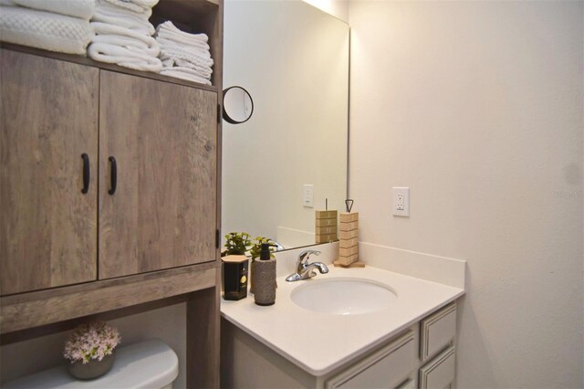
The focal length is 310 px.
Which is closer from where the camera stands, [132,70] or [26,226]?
[26,226]

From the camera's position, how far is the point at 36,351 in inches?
34.4

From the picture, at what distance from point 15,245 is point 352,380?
85 cm

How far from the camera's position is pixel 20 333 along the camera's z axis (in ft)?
2.80

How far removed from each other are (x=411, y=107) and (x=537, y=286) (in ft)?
2.78

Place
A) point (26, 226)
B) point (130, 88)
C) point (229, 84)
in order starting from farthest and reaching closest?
point (229, 84), point (130, 88), point (26, 226)

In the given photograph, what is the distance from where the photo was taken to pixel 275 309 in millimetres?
1041

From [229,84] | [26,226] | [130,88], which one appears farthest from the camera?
[229,84]

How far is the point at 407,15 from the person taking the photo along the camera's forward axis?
4.65ft

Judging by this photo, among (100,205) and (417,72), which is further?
(417,72)

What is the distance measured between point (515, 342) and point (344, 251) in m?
0.73

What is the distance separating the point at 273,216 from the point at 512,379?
1.10 metres

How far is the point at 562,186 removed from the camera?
1021mm

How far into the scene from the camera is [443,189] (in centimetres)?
130

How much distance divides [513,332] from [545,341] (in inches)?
3.6

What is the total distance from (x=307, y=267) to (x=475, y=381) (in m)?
0.79

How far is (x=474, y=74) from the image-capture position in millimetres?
1210

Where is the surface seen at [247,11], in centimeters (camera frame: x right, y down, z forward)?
(-19, -77, 130)

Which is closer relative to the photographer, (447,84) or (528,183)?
(528,183)

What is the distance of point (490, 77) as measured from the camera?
1.17m

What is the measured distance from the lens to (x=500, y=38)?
115 cm

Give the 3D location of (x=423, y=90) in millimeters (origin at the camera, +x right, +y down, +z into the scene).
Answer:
(580, -456, 1357)

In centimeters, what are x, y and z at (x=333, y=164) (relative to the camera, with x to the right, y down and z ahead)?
(22, -16, 165)
